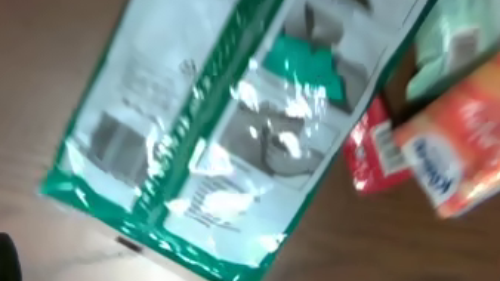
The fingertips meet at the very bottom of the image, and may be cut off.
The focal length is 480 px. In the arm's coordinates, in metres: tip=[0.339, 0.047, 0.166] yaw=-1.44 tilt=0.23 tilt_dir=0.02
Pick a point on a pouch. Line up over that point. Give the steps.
Pouch: pixel (261, 61)
Going straight down, the gripper lands at: (249, 110)
Gap right in the picture ≈ 0.005 m
Gap up in the picture ≈ 0.025 m
Picture right, in the arm's axes = (cos(yaw), sin(yaw)) = (cos(-1.44), sin(-1.44)) = (0.130, -0.991)
Picture up, in the arm's axes = (-sin(yaw), cos(yaw)) = (0.991, 0.130)
Move = gap right × picture right + gap up × picture up = 0.005 × (0.130, -0.991) + 0.025 × (0.991, 0.130) = (0.025, -0.002) m
Target = tip + move = (0.339, 0.047) + (0.025, -0.002) = (0.364, 0.045) m
Length of the move = √(0.025² + (-0.002)²) = 0.025 m
Lined up before the move (within 0.02 m)? 0.025 ≥ 0.02, so no
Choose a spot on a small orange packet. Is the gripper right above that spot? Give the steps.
Small orange packet: pixel (475, 136)
Going straight down, the gripper lands at: (249, 110)
Gap right in the picture ≈ 0.107 m
Gap up in the picture ≈ -0.008 m
Picture right, in the arm's axes = (cos(yaw), sin(yaw)) = (cos(-1.44), sin(-1.44)) = (0.130, -0.991)
Picture up, in the arm's axes = (-sin(yaw), cos(yaw)) = (0.991, 0.130)
Move = gap right × picture right + gap up × picture up = 0.107 × (0.130, -0.991) + (-0.008) × (0.991, 0.130) = (0.006, -0.107) m
Target = tip + move = (0.339, 0.047) + (0.006, -0.107) = (0.345, -0.060) m
Length of the move = √(0.006² + (-0.107)²) = 0.107 m
Lined up (within 0.02 m)? 0.107 ≥ 0.02, so no
